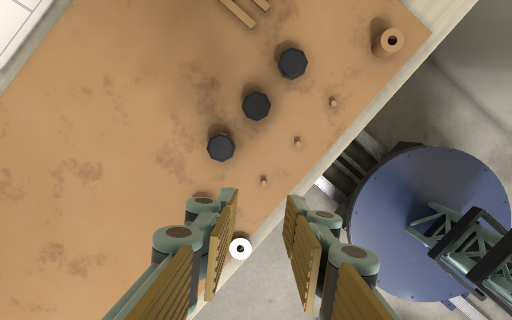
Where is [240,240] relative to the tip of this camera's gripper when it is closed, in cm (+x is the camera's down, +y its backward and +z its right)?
(4.4, -11.6, -2.0)

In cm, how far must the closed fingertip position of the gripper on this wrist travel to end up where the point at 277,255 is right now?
102.9

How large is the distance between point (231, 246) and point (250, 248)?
21mm

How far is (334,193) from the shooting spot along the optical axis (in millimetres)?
1094

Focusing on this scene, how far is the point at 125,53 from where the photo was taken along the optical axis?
29.9 cm

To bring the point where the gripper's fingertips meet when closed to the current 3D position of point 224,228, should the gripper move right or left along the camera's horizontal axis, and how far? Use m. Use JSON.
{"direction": "left", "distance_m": 0.019}

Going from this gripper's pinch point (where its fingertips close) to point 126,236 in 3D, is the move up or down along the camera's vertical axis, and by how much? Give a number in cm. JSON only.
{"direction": "down", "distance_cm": 4.2}

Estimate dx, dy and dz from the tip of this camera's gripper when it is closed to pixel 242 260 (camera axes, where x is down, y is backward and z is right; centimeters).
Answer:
(7.2, -13.5, -1.9)

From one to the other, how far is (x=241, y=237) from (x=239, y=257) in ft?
0.072

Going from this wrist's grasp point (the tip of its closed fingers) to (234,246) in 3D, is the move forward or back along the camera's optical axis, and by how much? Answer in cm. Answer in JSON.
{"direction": "forward", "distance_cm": 11.6}

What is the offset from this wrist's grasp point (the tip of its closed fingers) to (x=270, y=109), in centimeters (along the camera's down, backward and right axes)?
(-9.6, -10.9, 1.2)

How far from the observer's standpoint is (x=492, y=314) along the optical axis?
1.185 metres

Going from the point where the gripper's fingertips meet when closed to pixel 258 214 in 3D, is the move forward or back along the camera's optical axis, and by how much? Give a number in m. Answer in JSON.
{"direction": "forward", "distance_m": 0.121}

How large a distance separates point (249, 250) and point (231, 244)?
0.81 inches

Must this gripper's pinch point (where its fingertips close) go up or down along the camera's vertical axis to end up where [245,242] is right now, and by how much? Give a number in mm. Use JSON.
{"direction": "down", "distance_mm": 46}

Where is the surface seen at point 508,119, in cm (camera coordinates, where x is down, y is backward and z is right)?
(-14.7, -104.6, 91.5)

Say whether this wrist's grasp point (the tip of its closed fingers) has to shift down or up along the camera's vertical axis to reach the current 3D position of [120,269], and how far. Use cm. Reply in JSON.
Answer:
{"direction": "down", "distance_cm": 8.0}

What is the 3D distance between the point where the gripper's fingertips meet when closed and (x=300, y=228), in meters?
0.045

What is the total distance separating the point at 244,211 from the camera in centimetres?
31.6

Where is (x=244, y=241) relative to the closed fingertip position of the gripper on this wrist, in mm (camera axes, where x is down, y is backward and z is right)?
(45, -116, -16)
